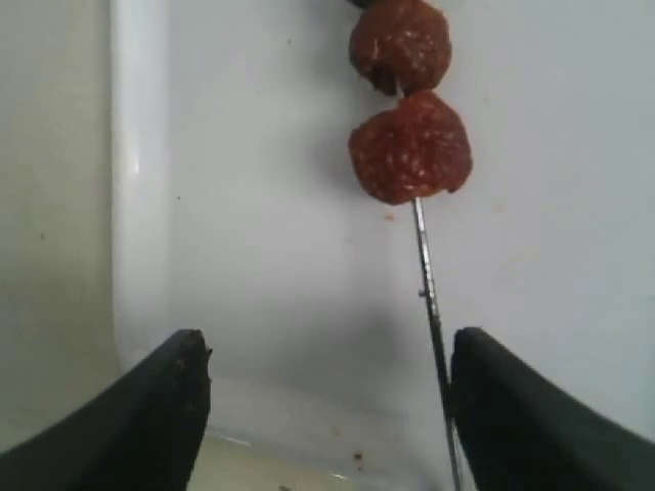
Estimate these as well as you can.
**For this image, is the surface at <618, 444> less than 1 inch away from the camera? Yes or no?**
no

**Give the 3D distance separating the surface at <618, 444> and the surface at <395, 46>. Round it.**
4 inches

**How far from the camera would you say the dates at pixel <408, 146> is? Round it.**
5 inches

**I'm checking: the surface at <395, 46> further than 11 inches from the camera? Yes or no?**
no

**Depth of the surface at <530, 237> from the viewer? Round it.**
5 inches

